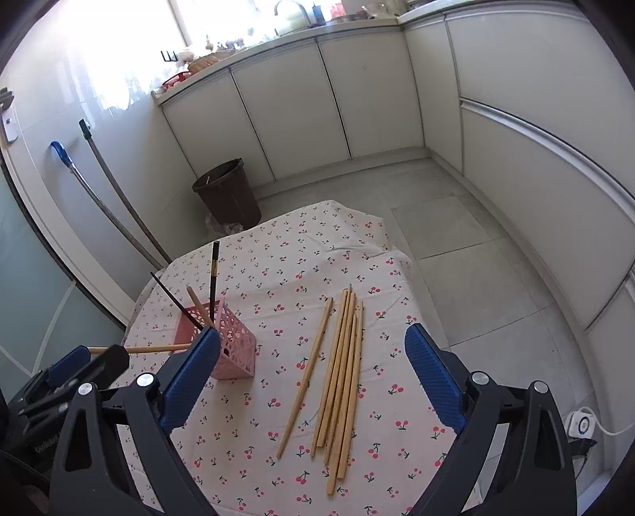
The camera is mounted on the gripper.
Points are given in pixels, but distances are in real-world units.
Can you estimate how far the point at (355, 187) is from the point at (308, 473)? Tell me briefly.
Estimated: 110.9 centimeters.
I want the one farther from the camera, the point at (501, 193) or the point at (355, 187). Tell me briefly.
Looks like the point at (355, 187).
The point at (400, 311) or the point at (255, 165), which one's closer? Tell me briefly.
The nearer one is the point at (400, 311).
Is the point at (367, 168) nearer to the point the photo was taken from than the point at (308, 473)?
No
